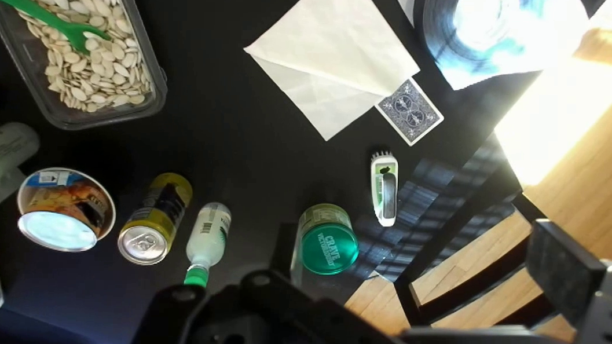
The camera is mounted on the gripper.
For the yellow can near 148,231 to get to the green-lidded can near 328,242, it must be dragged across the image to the right.
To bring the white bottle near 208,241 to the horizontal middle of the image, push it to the right.
